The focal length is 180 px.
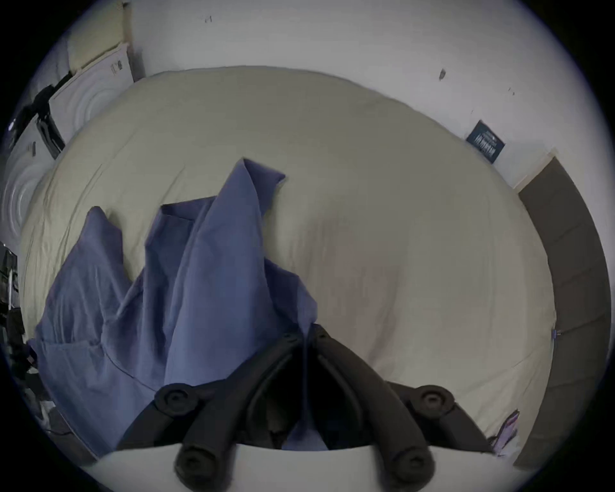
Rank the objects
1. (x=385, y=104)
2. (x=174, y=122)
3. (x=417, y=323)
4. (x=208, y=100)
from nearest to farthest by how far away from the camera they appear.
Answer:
(x=417, y=323) < (x=174, y=122) < (x=208, y=100) < (x=385, y=104)

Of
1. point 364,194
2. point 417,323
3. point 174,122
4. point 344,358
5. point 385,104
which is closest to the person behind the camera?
point 344,358

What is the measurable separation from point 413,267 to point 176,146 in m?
0.331

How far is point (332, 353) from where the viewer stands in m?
0.073

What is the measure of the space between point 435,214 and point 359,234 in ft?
0.424

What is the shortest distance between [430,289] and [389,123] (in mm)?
346

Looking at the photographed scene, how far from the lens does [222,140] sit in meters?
0.198

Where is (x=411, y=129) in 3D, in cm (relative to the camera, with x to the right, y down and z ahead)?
(24.4, -27.5, 32.4)

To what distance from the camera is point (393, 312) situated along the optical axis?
0.466ft

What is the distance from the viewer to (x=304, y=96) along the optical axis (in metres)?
0.300

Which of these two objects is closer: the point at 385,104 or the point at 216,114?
the point at 216,114

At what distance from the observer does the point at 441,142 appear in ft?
1.127

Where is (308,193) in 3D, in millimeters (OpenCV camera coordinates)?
(1, -53, 178)

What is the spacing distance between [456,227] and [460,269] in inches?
2.60

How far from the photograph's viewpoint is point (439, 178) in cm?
24.6

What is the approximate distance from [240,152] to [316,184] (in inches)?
4.03

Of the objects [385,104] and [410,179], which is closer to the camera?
[410,179]

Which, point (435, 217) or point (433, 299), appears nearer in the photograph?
point (433, 299)

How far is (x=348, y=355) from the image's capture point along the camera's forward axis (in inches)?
2.76

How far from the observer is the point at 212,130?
8.17 inches

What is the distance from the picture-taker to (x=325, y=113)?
269 mm

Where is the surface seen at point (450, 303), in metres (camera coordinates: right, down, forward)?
(0.155, 0.062, 0.152)

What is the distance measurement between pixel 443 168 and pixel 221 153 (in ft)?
1.244
